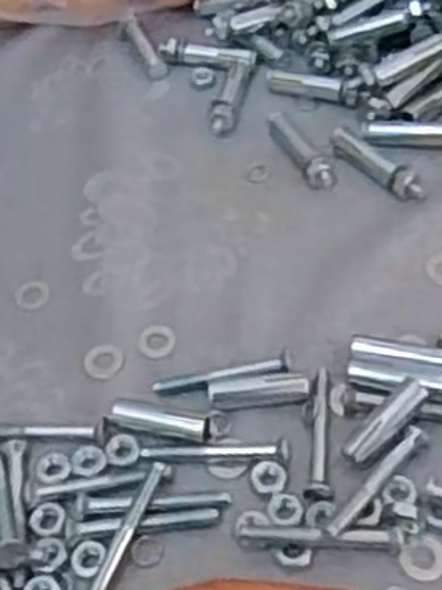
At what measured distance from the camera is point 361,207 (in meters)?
0.458

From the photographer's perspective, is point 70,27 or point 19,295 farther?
point 70,27

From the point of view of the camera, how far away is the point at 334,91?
507mm

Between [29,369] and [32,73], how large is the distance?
0.203 metres

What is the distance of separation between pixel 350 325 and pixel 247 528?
4.07 inches

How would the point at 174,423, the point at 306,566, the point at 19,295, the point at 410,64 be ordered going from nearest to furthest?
the point at 306,566 < the point at 174,423 < the point at 19,295 < the point at 410,64

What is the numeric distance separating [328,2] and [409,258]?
0.157 metres

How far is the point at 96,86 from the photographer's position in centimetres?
53.4

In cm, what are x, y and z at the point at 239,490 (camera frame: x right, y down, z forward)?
(0.7, 7.1, 37.4)

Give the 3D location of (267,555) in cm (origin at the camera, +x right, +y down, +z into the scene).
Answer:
(1.6, 9.1, 36.0)

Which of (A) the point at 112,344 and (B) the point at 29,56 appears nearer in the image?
(A) the point at 112,344

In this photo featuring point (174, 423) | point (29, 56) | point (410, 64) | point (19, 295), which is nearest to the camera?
point (174, 423)

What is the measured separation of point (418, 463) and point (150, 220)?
6.70 inches

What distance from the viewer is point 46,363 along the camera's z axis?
421 mm

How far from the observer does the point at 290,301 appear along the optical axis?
17.00 inches

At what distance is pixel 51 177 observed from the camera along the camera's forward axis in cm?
48.9

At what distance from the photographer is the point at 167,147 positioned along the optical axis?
0.500 meters

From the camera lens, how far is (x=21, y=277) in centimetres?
44.9

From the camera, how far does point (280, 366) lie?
403 millimetres

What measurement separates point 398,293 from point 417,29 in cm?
15.6

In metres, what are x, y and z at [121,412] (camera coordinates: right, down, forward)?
(-0.039, 0.046, 0.395)

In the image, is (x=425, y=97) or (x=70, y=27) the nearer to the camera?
(x=425, y=97)

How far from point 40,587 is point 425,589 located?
132 mm
